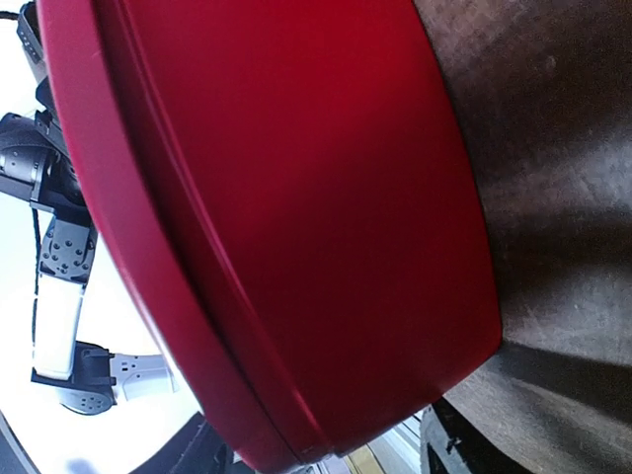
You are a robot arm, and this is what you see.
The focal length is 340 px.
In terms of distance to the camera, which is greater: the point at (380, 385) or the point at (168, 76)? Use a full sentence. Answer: Of the pair the point at (380, 385) and the point at (168, 76), the one farther out is the point at (380, 385).
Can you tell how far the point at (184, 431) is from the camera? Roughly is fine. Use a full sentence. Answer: The point at (184, 431) has a depth from the camera of 7 centimetres.
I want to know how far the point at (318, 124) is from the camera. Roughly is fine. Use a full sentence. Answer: The distance between the lens and the point at (318, 124) is 5 centimetres.
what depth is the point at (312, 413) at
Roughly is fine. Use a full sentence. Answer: The depth at the point at (312, 413) is 6 centimetres.
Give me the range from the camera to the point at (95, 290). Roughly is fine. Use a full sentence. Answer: The range from the camera to the point at (95, 290) is 66 centimetres.
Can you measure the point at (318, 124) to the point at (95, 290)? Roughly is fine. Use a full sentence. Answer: The straight-line distance between the point at (318, 124) and the point at (95, 290) is 82 centimetres.
